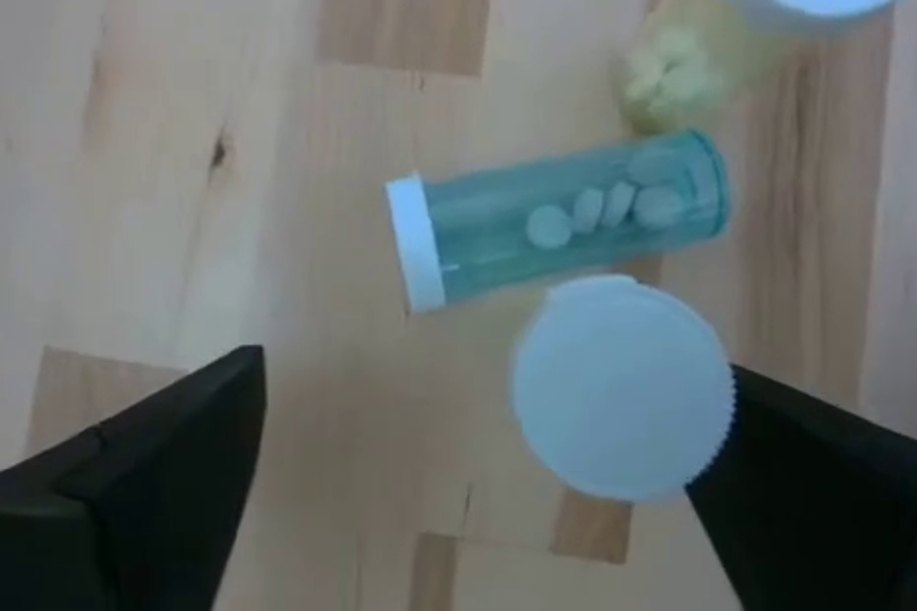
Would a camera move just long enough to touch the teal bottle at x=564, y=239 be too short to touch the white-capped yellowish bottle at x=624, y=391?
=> no
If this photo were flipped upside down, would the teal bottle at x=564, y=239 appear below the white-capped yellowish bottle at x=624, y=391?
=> yes
